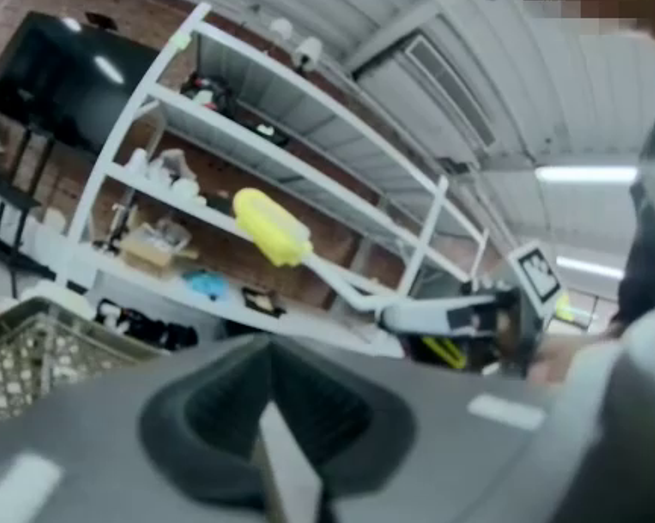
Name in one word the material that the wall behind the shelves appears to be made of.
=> Brick
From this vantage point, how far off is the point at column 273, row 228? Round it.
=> about 8 inches
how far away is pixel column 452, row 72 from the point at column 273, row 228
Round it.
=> about 76 inches
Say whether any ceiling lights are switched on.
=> Yes, they are on.
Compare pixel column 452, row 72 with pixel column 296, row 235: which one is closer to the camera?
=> pixel column 296, row 235
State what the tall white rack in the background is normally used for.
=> It is used for storing things on its shelves.
